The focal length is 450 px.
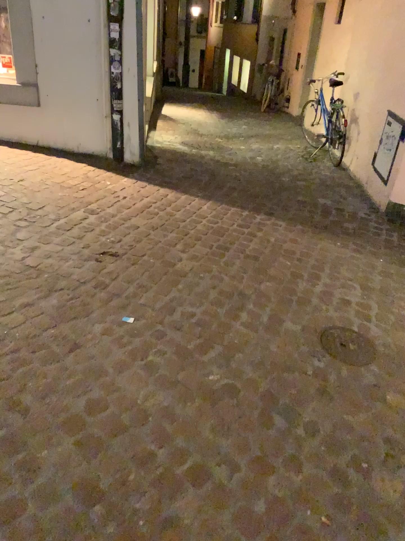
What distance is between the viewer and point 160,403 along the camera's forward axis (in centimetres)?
175

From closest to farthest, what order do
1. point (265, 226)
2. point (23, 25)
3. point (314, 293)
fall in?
point (314, 293)
point (265, 226)
point (23, 25)

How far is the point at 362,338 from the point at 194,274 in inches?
39.6

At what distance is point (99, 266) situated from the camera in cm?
261

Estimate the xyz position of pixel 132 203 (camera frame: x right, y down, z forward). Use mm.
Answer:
(-539, -483, 3496)

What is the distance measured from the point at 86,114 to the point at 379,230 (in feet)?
9.25

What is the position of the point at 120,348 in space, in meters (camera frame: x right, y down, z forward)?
(-0.36, 0.38, 2.00)

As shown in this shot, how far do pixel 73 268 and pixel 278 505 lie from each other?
1.66 m

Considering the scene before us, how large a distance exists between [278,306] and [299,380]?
581 millimetres

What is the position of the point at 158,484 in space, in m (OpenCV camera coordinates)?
(-0.14, 0.70, 1.43)

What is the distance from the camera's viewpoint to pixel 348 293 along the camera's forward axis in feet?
8.88

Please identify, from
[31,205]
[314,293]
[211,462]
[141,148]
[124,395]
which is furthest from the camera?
[141,148]

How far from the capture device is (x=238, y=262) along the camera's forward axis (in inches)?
113

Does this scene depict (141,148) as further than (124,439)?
Yes

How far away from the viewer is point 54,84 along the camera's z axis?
13.4 ft

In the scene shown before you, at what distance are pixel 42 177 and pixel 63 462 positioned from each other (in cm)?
277

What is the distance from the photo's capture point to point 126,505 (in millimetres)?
1349

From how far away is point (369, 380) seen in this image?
2066mm

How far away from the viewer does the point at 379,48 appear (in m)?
4.35

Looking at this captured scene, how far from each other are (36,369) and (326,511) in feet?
3.90

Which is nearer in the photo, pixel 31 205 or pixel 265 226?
pixel 31 205

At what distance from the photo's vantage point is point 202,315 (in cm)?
234

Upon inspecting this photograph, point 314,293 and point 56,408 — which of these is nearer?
point 56,408
